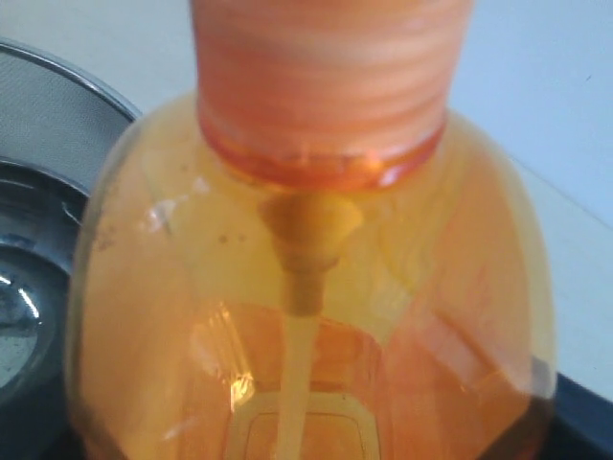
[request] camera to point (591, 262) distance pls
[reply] 448 millimetres
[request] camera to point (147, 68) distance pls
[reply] 349 millimetres
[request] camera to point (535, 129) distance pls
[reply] 419 millimetres
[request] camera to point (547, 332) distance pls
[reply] 381 millimetres
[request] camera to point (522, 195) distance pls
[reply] 448 millimetres
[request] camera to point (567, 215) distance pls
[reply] 460 millimetres
